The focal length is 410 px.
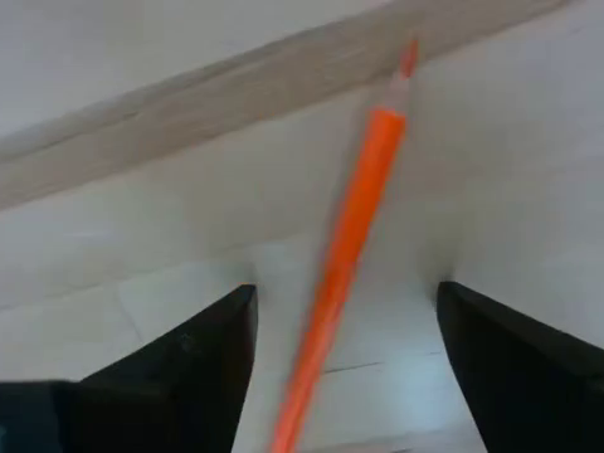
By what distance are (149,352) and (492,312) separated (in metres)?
0.067

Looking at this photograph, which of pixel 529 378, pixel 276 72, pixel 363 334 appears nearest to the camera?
pixel 529 378

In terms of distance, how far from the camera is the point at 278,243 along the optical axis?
10.5 cm

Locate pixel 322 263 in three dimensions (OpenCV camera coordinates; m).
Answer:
(0.005, 0.010, 0.106)

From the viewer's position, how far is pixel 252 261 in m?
0.107

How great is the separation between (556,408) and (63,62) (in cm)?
11.7

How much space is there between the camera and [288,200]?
3.93 inches

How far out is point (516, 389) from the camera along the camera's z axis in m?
0.071

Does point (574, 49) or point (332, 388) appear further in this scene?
point (332, 388)

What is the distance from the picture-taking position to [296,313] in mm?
113

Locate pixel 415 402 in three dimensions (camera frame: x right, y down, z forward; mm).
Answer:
(35, 54, 123)

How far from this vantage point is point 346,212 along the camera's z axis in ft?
0.322

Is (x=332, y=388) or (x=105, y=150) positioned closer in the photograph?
(x=105, y=150)

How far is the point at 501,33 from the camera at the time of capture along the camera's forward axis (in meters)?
0.082

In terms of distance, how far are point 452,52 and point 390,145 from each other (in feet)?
0.074

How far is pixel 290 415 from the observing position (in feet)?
0.416

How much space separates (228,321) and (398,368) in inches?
2.37

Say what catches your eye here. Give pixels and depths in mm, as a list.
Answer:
- orange pencil [350, 239]: 101 mm
